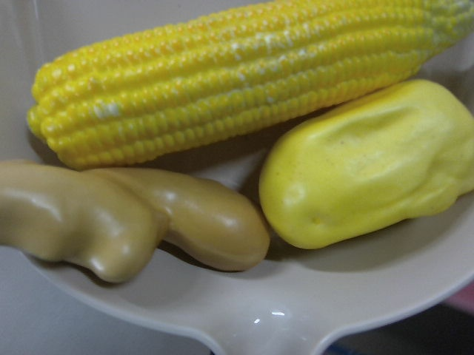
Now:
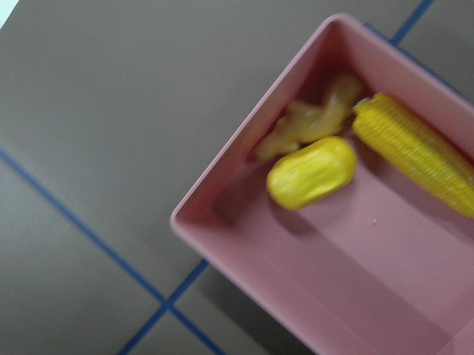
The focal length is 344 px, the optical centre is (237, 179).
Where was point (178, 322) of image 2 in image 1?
hidden
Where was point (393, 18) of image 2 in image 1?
out of view
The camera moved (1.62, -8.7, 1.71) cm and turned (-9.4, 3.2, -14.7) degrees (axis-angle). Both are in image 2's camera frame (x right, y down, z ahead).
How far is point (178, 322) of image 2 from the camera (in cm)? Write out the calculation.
Same point in image 1: hidden, so can't triangulate
Depth ≈ 42.1 cm
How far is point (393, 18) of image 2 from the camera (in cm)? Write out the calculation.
Same point in image 1: out of view, so can't triangulate
Depth ≈ 36.4 cm
